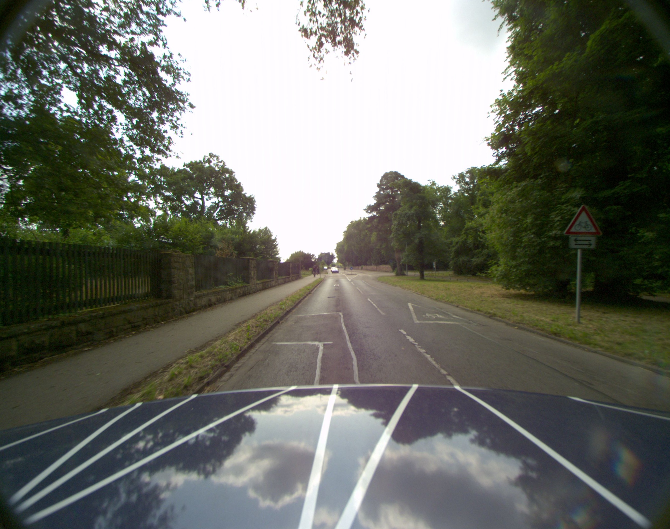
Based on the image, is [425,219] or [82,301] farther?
[425,219]

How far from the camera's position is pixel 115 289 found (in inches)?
211

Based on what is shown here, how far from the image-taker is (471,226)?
1095 inches

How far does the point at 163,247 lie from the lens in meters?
28.0

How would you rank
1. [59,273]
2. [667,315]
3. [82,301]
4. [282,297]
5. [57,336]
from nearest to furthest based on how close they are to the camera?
[57,336], [59,273], [82,301], [667,315], [282,297]

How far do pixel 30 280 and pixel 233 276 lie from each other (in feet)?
24.8

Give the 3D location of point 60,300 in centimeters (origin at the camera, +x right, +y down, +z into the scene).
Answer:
(-505, 60, 430)

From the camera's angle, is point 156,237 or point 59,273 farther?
point 156,237

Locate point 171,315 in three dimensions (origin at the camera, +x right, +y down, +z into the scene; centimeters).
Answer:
(-477, 141, 680)

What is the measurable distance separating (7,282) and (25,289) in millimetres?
226

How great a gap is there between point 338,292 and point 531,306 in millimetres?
10225

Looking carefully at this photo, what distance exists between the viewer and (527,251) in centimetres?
916

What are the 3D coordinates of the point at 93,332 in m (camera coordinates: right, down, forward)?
(-4.75, 1.29, 4.60)

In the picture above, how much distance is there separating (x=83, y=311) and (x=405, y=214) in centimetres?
2422

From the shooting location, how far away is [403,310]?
899cm

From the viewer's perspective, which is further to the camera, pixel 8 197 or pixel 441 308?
pixel 441 308

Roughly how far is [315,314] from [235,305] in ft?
12.9

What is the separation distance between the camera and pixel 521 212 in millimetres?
9992

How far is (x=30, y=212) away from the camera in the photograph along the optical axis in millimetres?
5709

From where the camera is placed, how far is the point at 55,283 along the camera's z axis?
4.27 meters

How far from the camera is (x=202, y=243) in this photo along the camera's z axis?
29.9 meters

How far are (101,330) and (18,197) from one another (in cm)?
373

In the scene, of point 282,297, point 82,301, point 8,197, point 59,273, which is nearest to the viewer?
point 59,273
